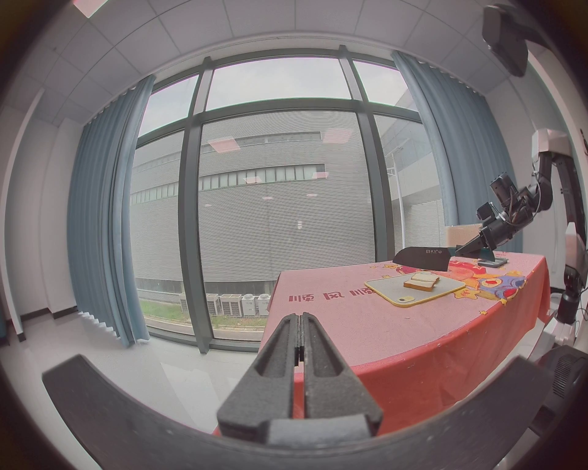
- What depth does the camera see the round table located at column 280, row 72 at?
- I can't tell, because I don't see any round table.
